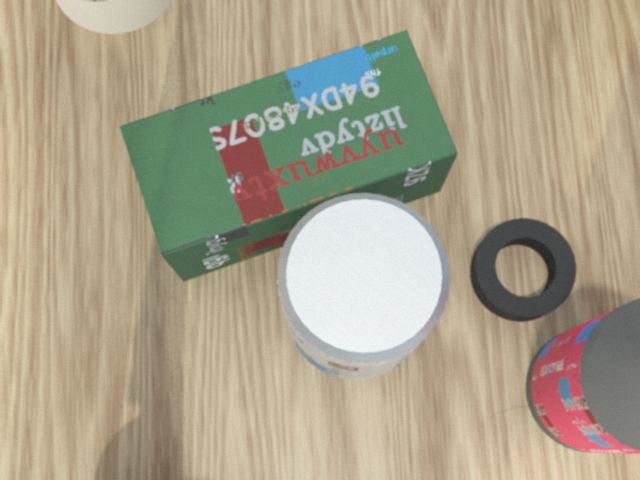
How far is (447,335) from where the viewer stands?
0.488 m

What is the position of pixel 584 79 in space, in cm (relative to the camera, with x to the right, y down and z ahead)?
(15.2, -9.2, 52.1)

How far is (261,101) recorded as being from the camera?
1.456ft

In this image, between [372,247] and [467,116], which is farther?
[467,116]

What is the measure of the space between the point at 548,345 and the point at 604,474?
0.075 meters

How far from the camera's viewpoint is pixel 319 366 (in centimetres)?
45.9

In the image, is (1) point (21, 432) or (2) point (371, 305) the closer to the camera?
(2) point (371, 305)

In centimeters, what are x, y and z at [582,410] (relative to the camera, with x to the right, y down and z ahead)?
(11.2, 7.3, 38.7)

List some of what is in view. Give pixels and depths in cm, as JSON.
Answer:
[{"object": "can", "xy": [362, 284], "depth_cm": 38.3}]

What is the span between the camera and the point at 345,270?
1.260ft

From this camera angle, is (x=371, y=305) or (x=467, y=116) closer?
(x=371, y=305)

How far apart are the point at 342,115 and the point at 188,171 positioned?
0.261 ft

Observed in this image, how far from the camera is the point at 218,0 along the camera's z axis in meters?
0.532

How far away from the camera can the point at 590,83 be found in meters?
0.520

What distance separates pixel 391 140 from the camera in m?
0.439

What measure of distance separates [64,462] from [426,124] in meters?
0.256

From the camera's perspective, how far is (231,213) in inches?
16.98

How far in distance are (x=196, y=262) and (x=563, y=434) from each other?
202mm
